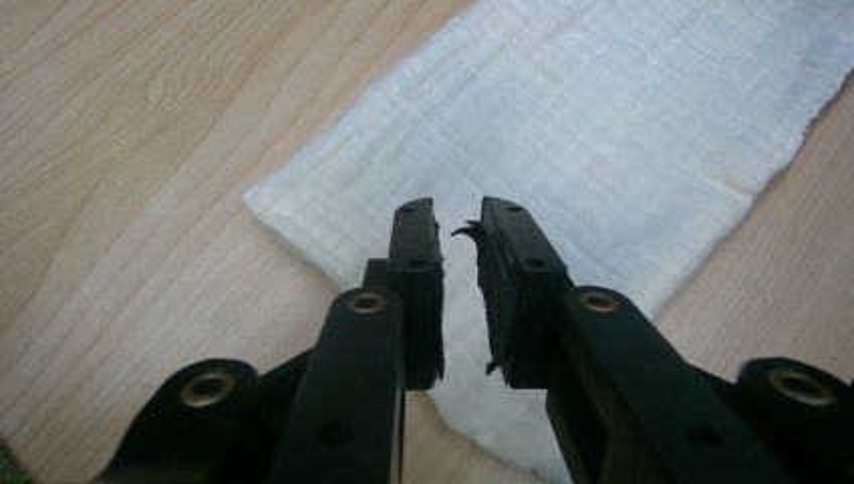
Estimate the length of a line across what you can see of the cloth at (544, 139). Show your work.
Actual size ≈ 14.7 cm
Edges: (418, 50), (707, 253)
Size in pixels = sqrt((707 - 418)^2 + (253 - 50)^2) = 353 px
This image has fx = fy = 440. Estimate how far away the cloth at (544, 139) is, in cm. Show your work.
Depth = focal length * actual size / size in pixels = 440 * 14.7 / 353 = 18.3 cm
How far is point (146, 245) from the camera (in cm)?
16.4
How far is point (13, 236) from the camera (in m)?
0.164
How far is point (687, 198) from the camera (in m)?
0.174
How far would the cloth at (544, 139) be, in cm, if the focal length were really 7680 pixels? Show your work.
Depth = focal length * actual size / size in pixels = 7680 * 14.7 / 353 = 319.8 cm
